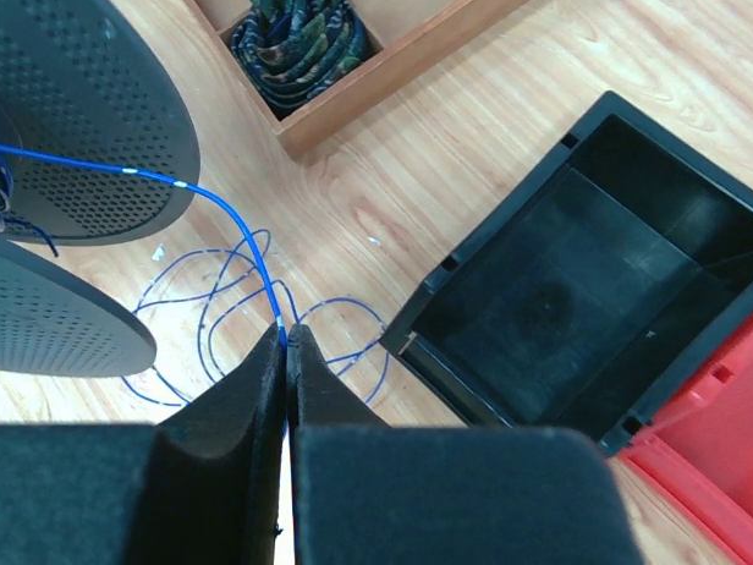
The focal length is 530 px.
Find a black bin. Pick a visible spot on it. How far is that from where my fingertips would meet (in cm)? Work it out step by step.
Where the fingertips would meet: pixel (290, 337), depth ≈ 14.9 cm
Black bin: pixel (573, 311), depth ≈ 32.7 cm
Ahead = object depth − fingertip depth = 32.7 − 14.9 = 17.8 cm
Right of the fingertips ≈ 17.0 cm
Down from the fingertips ≈ 0.7 cm
Straight-line distance = √(ahead² + right² + down²) = √(17.8² + 17.0² + 0.7²) = 24.6 cm
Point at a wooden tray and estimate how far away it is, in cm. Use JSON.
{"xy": [455, 11], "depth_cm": 32.7}
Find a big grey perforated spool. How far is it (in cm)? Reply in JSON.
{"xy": [59, 87], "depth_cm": 14.5}
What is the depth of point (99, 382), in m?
0.38
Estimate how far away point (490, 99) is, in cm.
36.2
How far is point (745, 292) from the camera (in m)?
0.24
